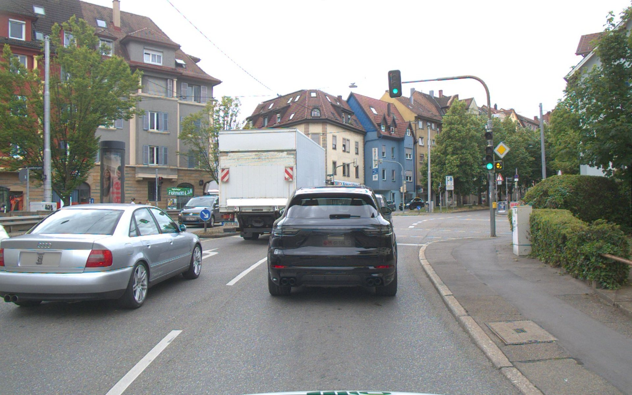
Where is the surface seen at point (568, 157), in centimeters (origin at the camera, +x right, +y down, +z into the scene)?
(735, -106, 1580)

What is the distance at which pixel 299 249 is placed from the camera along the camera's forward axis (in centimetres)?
736

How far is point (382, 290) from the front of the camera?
311 inches

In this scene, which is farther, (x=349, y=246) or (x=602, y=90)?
(x=602, y=90)

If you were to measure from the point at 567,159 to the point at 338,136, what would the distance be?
184 ft

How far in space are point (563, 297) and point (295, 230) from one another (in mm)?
3803

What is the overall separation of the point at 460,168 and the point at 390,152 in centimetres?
1774

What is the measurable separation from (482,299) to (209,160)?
44842 mm

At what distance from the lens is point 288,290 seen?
790 cm

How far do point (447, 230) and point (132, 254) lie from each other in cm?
1851

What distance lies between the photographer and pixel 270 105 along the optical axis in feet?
258

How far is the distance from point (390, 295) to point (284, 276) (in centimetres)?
170

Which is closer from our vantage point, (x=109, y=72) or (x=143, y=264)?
(x=143, y=264)

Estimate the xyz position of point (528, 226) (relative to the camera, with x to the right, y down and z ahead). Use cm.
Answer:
(456, 68, 1169)

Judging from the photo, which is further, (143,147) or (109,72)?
(143,147)

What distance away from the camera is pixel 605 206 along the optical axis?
15.8 m

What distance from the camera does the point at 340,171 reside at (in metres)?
71.4

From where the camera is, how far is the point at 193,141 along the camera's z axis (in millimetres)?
55573

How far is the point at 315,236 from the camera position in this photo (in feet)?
23.9

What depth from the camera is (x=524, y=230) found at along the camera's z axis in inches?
461

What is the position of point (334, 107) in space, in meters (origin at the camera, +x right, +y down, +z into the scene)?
(1.80, -11.36, 72.67)

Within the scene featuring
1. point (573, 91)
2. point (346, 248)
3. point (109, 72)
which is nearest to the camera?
point (346, 248)

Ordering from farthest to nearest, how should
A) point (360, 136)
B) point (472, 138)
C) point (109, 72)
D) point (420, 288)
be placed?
point (360, 136)
point (472, 138)
point (109, 72)
point (420, 288)
